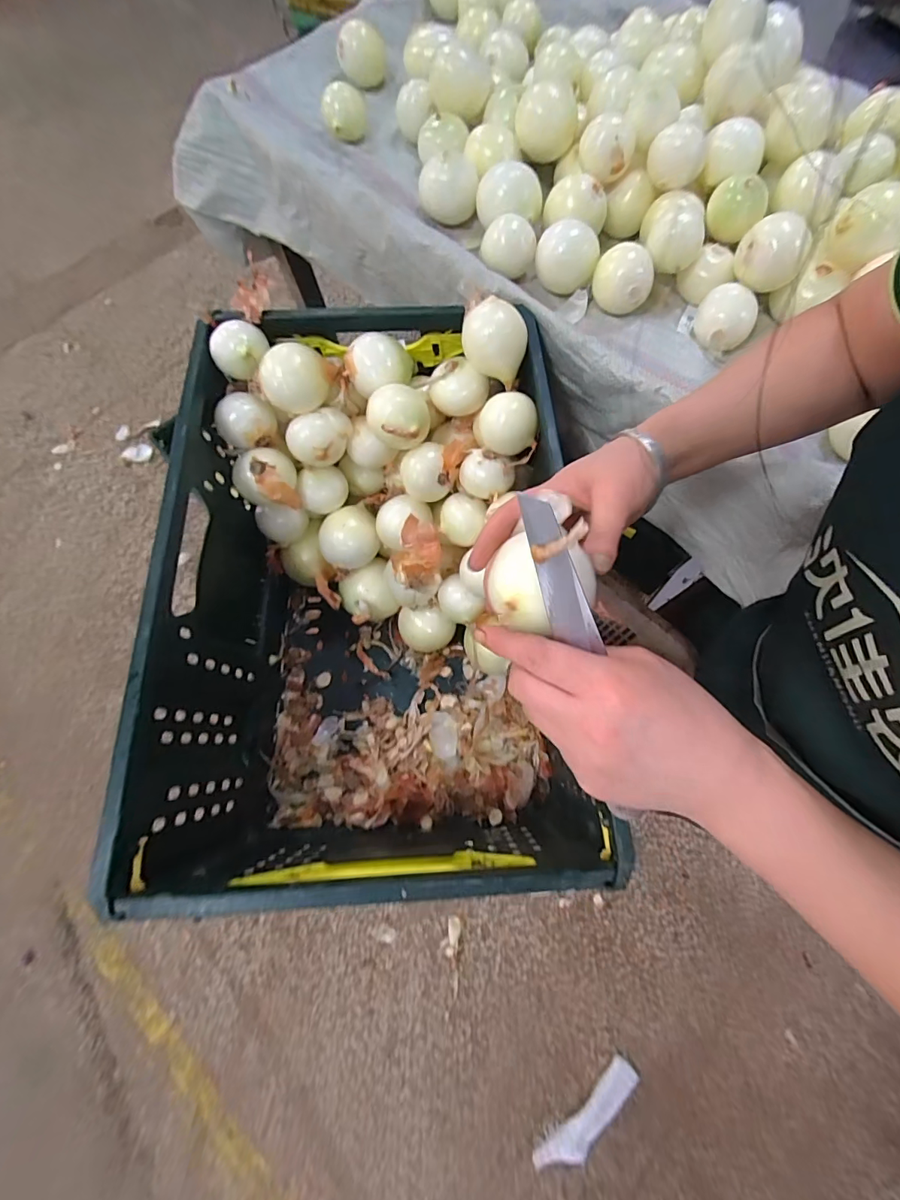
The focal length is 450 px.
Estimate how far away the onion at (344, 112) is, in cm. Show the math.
Opposite edges: (344, 80), (344, 142)
Actual size ~ 9.3 cm
Size in the image = 142 - 80 = 62 px
Depth = focal length * actual size / size in the image = 450 * 9.3 / 62 = 67.5 cm
